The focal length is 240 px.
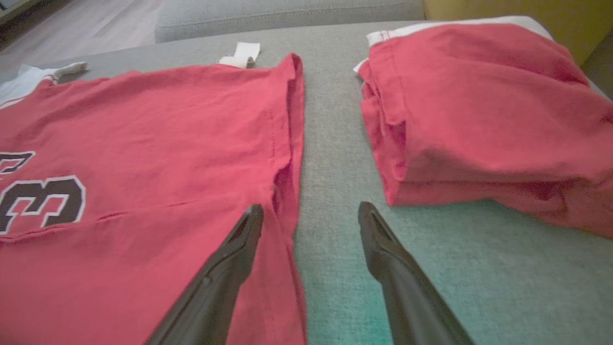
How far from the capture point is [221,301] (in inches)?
2.54

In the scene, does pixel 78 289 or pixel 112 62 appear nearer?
pixel 78 289

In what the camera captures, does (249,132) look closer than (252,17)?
Yes

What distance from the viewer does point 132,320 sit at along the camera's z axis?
109 mm

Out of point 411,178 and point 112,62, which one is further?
point 112,62

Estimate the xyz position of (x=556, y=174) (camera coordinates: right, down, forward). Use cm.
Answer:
(11.1, -0.8, 10.1)

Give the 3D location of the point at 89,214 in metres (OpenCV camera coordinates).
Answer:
(-0.134, 0.014, 0.141)

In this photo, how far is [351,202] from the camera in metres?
0.143

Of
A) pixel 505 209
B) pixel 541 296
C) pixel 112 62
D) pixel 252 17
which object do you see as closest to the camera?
pixel 541 296

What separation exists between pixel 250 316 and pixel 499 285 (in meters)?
0.124

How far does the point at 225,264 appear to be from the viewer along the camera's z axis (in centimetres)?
7.4

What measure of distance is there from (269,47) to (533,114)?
9.50 inches

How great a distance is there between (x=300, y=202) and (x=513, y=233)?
0.121m

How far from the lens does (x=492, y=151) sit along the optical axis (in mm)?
112

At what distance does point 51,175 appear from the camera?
15.8 cm

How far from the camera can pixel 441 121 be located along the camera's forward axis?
0.119 m

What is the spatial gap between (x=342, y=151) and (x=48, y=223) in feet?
0.640

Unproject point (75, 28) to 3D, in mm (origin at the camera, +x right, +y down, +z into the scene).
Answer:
(-1527, -1082, 1457)

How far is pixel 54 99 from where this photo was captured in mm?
202

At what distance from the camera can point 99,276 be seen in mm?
122

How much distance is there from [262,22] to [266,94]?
12.97 inches

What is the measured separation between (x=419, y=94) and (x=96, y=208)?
208mm

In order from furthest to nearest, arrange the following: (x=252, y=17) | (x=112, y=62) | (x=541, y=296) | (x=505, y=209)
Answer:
(x=252, y=17) → (x=112, y=62) → (x=505, y=209) → (x=541, y=296)
